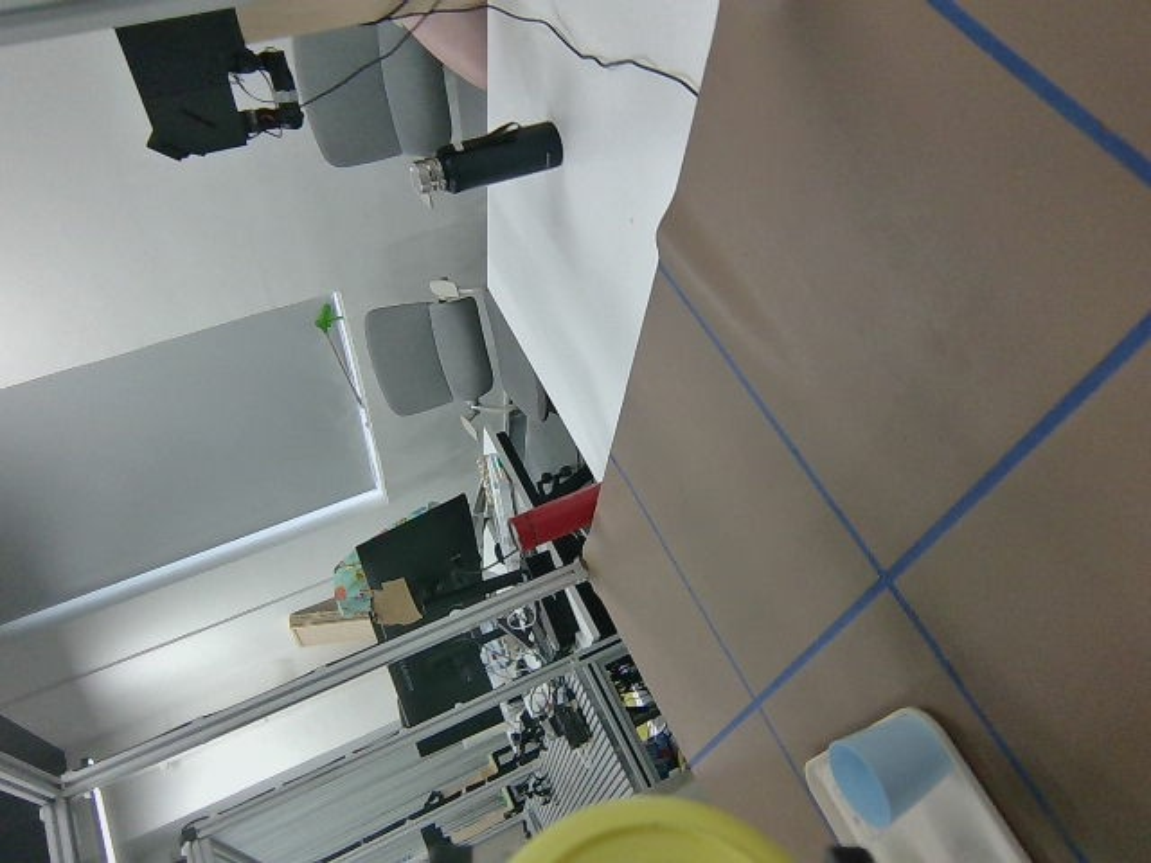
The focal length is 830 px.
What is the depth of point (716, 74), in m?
0.694
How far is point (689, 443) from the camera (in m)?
0.980
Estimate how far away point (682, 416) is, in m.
0.976
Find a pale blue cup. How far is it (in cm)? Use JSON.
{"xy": [885, 768], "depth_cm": 68.0}
